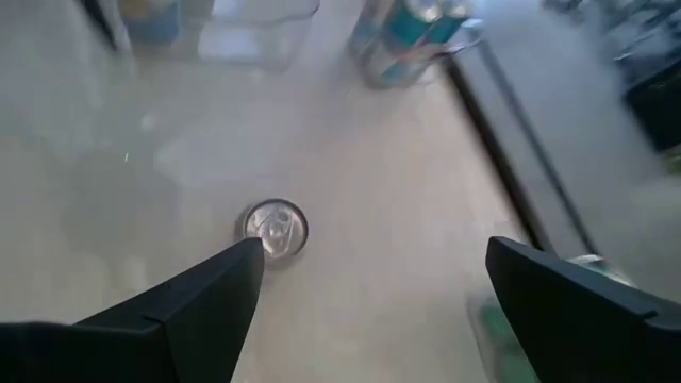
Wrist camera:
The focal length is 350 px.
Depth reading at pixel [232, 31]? About 48.0 cm
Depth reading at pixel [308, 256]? About 40.8 cm
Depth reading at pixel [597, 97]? About 239.4 cm
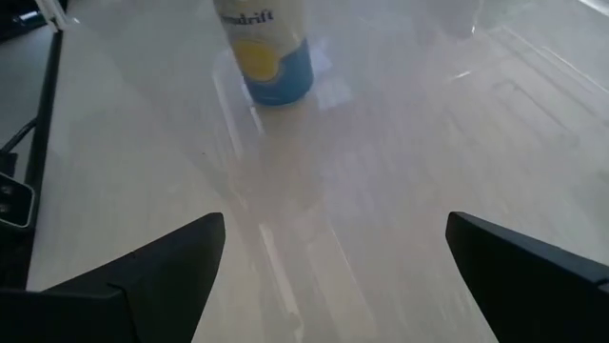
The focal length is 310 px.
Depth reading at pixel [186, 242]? About 8.1 cm
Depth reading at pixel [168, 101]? About 32.9 cm
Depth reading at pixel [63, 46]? About 41.8 cm
